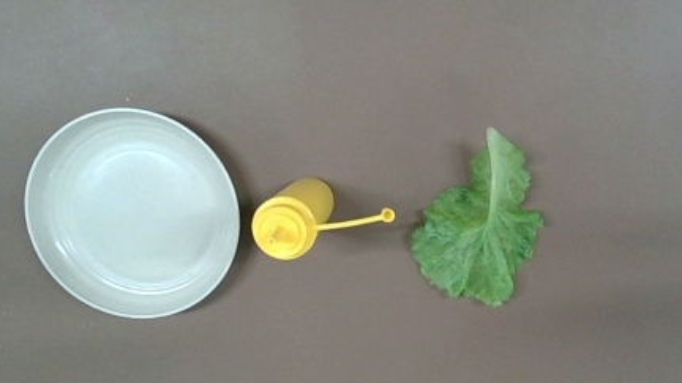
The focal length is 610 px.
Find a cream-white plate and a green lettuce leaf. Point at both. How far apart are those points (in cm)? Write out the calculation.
Cream-white plate: at (130, 199), depth ≈ 57.9 cm
Green lettuce leaf: at (474, 238), depth ≈ 57.7 cm
Difference across the image ≈ 32.9 cm
Depth difference = 57.9 − 57.7 = 0.2 cm
Total distance = √(difference across the image² + depth difference²) = √(32.9² + 0.2²) = 32.9 cm
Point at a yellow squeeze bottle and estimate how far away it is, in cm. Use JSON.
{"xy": [288, 223], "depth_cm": 43.6}
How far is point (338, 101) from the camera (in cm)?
57.0
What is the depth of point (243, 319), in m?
0.611
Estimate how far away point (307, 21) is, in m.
0.554
